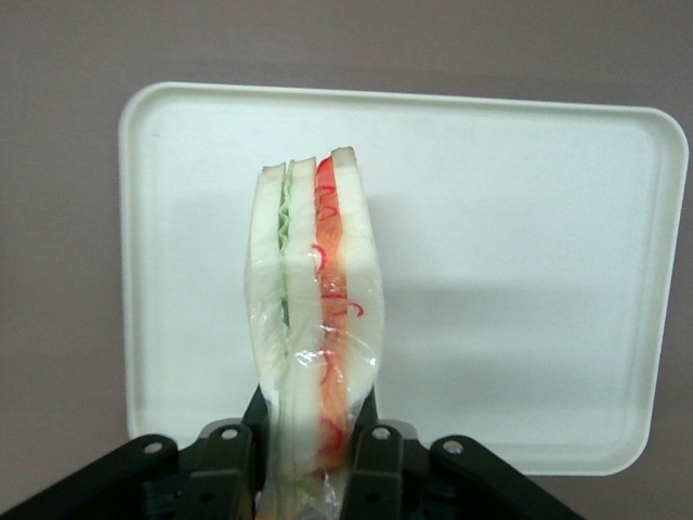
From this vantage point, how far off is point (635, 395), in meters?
That's 0.313 meters.
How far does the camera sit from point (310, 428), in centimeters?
It's 12.9 centimeters away.
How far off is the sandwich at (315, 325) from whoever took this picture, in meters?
Somewhere near 0.138 meters.
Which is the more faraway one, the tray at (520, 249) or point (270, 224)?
The tray at (520, 249), I'd say.
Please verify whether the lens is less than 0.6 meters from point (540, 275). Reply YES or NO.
YES.
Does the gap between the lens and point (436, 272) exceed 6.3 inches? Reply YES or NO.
YES.
